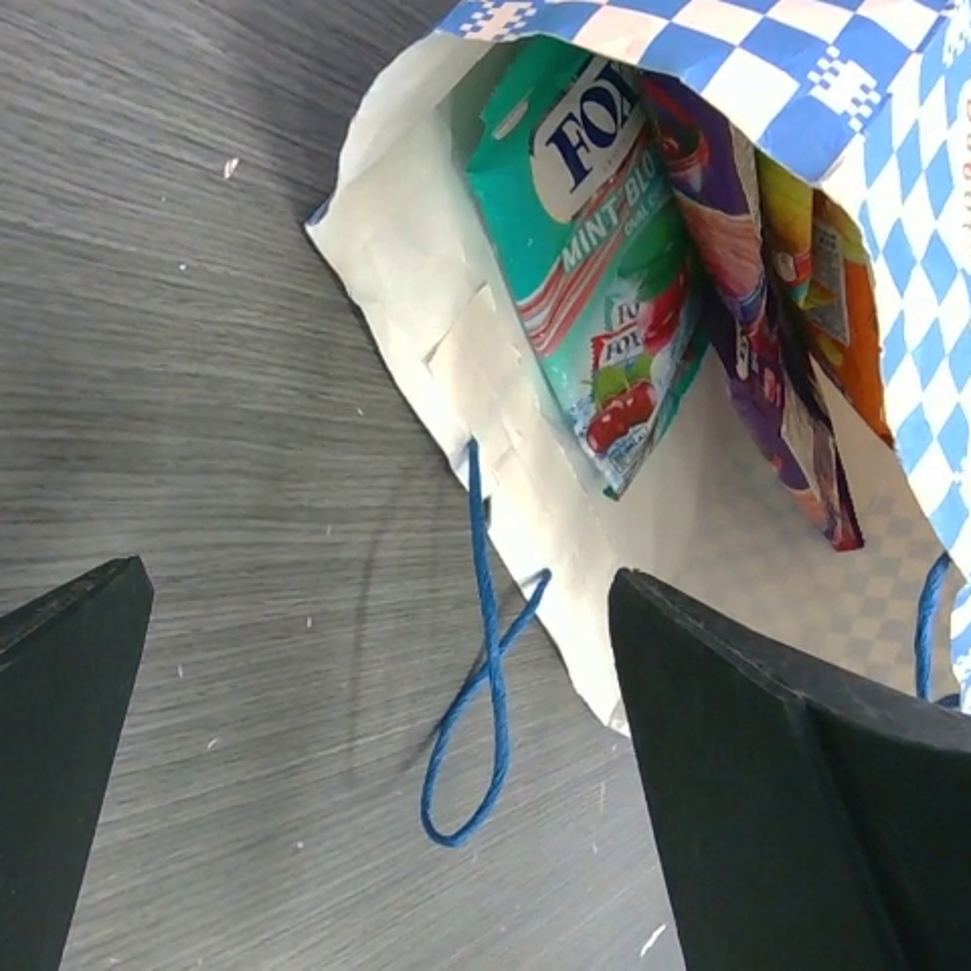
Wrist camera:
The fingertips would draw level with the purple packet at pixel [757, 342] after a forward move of 0.16 metres.
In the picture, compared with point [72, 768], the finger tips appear higher.
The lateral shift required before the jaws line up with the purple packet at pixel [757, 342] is 0.15 metres to the right.
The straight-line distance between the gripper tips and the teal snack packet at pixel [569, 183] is 0.17 metres.
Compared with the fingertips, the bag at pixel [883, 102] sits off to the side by 0.08 metres to the right.
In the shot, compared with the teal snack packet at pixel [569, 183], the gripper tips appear lower.
